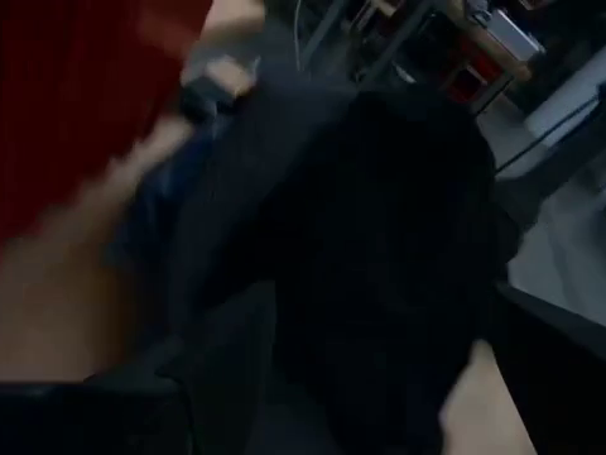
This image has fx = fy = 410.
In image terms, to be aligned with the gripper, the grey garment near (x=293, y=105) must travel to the right.
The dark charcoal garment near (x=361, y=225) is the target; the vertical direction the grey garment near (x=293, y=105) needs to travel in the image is down.
